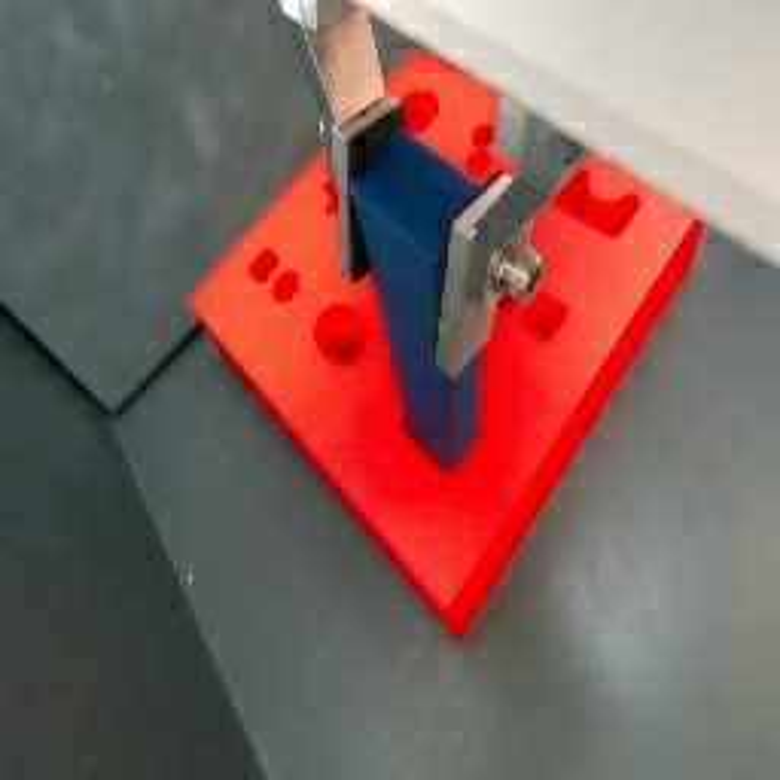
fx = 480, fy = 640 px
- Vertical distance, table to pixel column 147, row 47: 11.1 cm
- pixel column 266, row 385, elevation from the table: 5.1 cm
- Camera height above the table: 25.5 cm
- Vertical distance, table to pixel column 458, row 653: 0.0 cm
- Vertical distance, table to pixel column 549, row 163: 18.4 cm
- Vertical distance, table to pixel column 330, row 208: 4.8 cm
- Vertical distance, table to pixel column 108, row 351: 2.8 cm
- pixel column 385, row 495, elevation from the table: 4.9 cm
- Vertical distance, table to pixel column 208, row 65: 8.9 cm
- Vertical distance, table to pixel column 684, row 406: 0.0 cm
